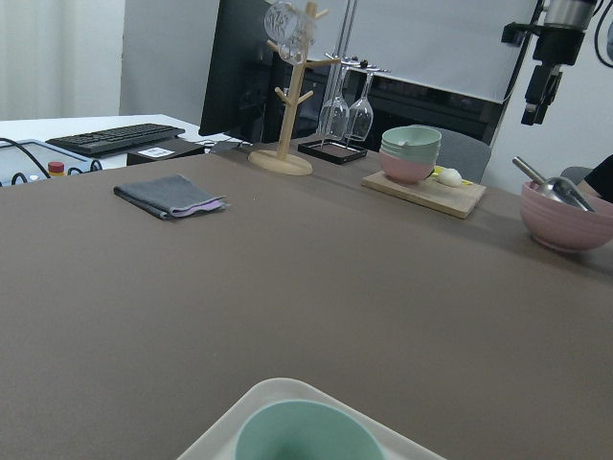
Find the depth of the spot at (511, 264).
~73.9 cm
What is the distance between the camera and the spot at (355, 110)?
~123.2 cm
Give the depth of the spot at (411, 137) relative to the camera.
~105.8 cm
Which object, the spot at (93, 363) or the spot at (207, 264), has more distance to the camera?
the spot at (207, 264)
How far does the spot at (265, 105) lie from the point of view of this shot?
~126.5 cm
